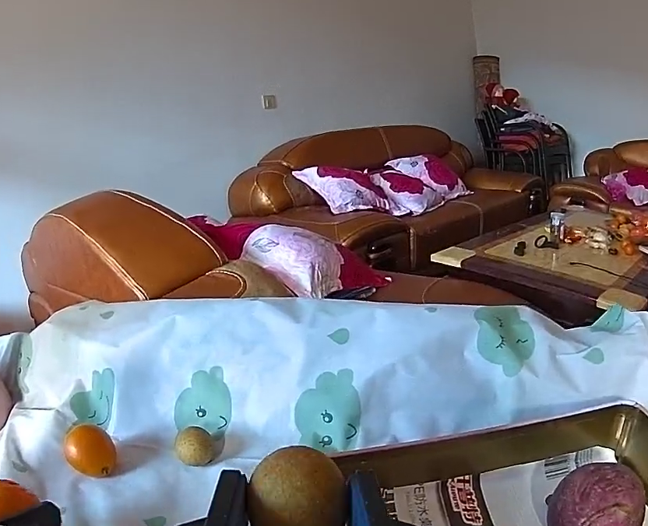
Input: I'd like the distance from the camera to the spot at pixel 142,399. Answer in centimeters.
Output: 33 centimetres
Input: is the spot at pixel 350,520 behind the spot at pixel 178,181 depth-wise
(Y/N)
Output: N
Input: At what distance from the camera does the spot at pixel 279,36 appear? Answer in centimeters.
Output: 284 centimetres
